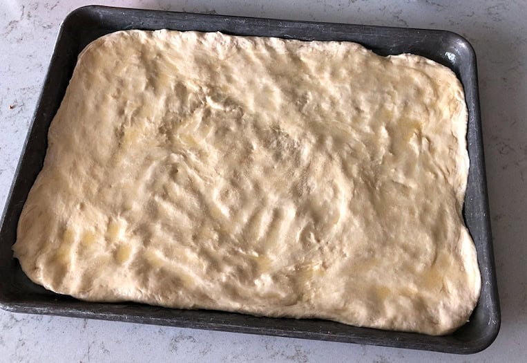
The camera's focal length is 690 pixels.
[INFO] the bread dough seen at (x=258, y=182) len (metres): 0.410
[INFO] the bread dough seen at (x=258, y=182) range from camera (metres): 0.676
